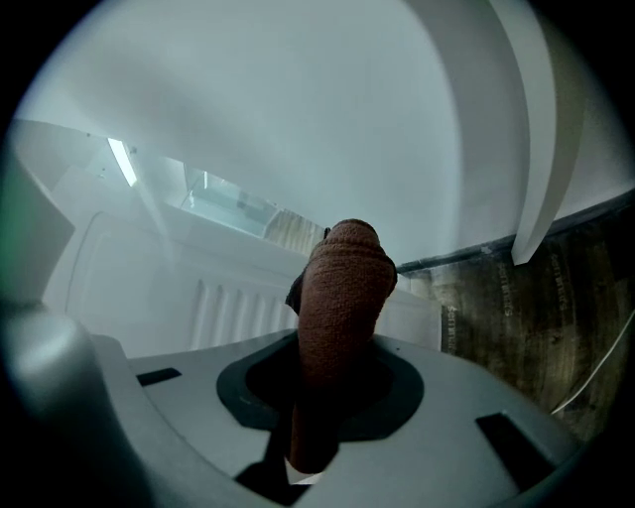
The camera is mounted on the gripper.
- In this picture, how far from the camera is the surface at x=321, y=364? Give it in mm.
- About 70 mm.
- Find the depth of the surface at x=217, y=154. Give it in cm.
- That's 19 cm.
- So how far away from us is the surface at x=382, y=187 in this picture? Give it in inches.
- It's roughly 9 in from the lens.
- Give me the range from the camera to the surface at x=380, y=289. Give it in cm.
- The depth is 8 cm.
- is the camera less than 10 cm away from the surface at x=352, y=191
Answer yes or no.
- no
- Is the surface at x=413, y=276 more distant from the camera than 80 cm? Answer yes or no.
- no
